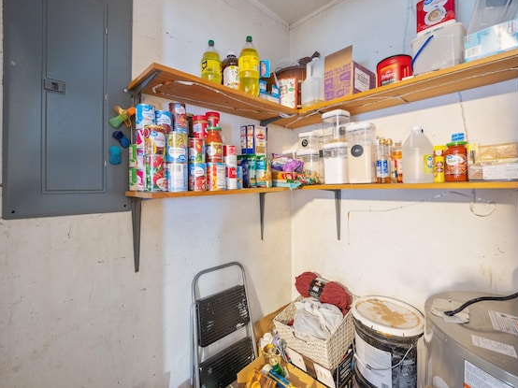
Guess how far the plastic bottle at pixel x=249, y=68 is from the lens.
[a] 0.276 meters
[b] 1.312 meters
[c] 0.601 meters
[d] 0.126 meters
b

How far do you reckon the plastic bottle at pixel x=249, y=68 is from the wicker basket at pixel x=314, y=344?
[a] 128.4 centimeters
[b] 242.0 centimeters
a

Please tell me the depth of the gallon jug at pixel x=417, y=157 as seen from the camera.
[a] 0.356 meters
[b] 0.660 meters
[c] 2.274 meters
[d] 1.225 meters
d

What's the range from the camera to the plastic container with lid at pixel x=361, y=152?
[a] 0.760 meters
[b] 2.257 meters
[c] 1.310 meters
c

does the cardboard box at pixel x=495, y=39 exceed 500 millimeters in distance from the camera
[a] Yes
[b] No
a

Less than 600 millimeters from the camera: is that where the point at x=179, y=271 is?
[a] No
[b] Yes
a

